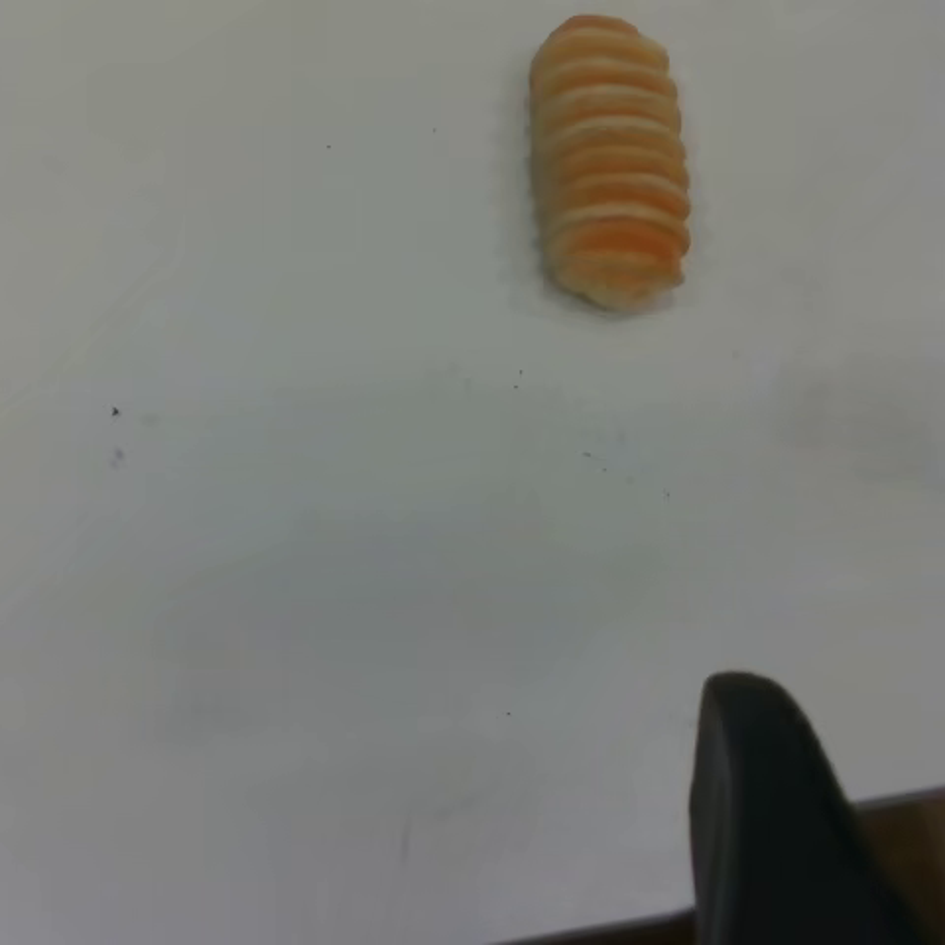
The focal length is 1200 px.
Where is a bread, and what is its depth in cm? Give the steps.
Location: (607, 152)
Opposite edges: (534, 168), (683, 155)
Span in the image = √((683 - 534)² + (168 - 155)²) = 150 px
True span ≈ 6.3 cm
Distance = focal length · true span / span in the image = 1200 · 6.3 / 150 = 50.4 cm
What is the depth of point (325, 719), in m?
0.437
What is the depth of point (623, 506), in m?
0.474
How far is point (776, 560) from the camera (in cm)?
46.4
